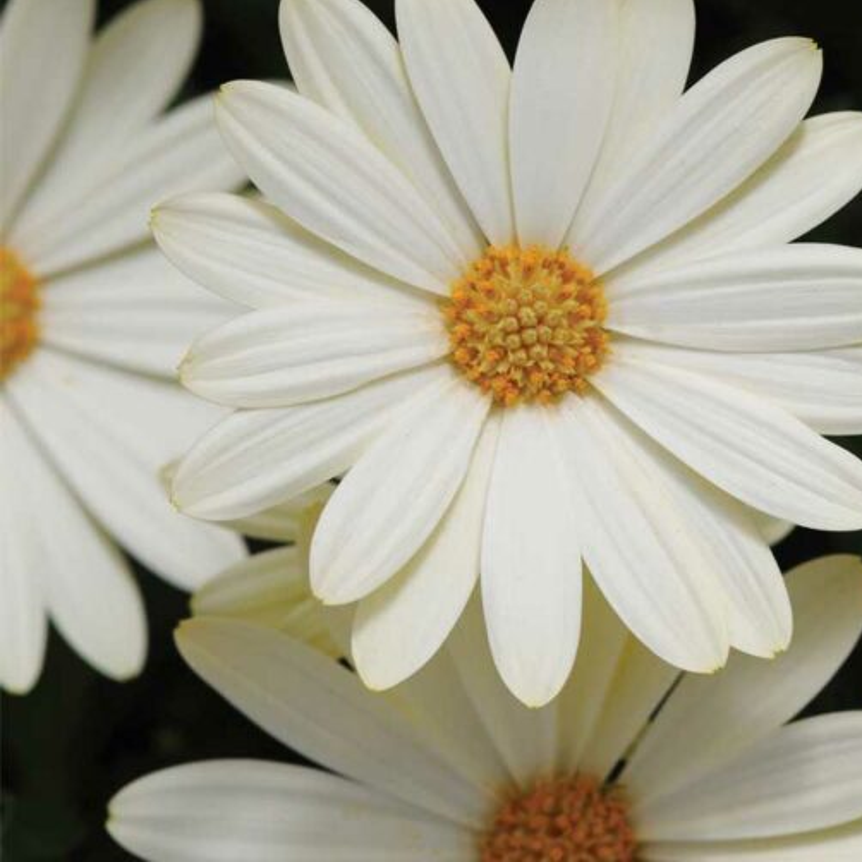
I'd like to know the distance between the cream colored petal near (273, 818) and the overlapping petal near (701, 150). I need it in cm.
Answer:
6.7
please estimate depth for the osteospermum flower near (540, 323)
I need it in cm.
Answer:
25.8
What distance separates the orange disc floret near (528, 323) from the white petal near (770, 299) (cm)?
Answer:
2.2
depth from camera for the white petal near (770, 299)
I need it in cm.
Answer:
24.6
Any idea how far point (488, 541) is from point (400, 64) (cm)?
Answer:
3.8
